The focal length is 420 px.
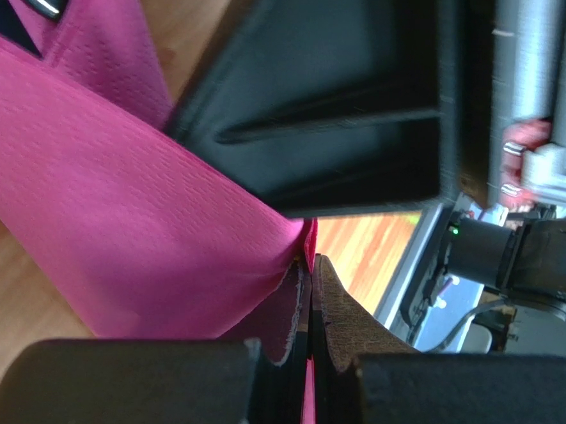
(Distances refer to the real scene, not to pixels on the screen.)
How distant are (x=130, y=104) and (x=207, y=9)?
0.04m

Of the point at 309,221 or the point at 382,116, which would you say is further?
the point at 309,221

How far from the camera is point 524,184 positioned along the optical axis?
0.265ft

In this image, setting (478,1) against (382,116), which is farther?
(382,116)

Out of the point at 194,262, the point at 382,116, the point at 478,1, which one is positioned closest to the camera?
the point at 478,1

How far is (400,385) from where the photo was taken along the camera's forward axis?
0.100 feet

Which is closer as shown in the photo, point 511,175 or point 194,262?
point 511,175

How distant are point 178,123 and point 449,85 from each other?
0.06 meters

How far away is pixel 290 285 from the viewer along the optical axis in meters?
0.11

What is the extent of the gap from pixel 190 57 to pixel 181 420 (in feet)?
0.37

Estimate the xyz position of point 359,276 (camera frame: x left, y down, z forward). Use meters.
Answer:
(-0.052, 0.044, 0.278)

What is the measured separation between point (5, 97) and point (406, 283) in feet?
1.13

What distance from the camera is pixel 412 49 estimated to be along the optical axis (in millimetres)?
83

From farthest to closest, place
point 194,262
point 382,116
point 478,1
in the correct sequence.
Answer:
point 194,262 > point 382,116 > point 478,1

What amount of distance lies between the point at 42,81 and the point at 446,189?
0.282 ft

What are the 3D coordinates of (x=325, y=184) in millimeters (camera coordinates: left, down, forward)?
(-11, -7, 106)

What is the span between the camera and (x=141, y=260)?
107mm

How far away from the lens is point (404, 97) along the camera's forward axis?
0.09m

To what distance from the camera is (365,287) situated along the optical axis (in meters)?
0.29

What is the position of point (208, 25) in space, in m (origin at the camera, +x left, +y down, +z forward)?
(0.022, -0.055, 0.124)

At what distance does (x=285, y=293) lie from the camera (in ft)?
0.34

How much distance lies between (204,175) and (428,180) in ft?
0.17

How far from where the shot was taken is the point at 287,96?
0.09m
